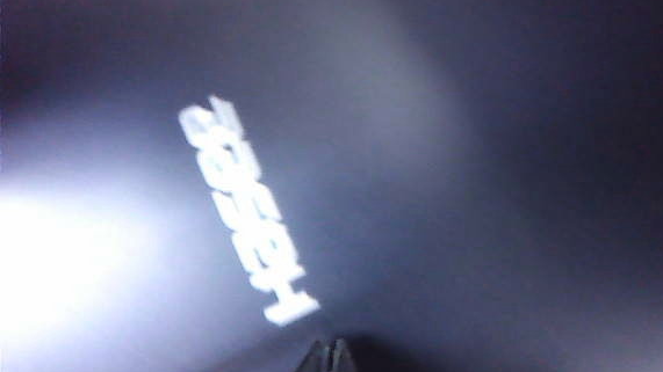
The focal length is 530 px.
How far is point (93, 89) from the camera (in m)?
0.122
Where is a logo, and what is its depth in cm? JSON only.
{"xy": [246, 210], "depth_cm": 11.7}
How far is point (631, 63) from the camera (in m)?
0.115
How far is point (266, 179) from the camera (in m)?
0.117
